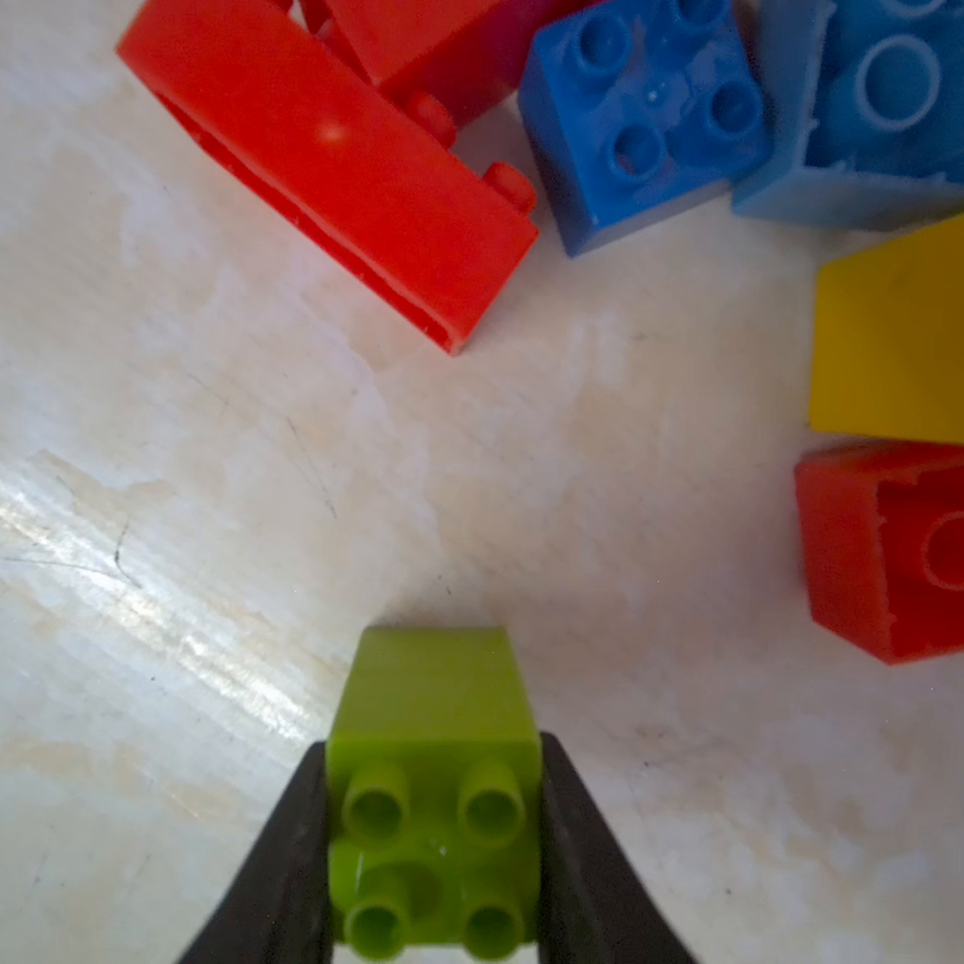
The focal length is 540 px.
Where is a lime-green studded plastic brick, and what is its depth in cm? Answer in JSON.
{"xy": [435, 741], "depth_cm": 7.9}
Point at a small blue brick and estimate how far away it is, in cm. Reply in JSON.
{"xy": [885, 75], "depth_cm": 9.1}
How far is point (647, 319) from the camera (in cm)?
11.1
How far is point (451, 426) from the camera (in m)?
0.113
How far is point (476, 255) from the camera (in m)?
0.083
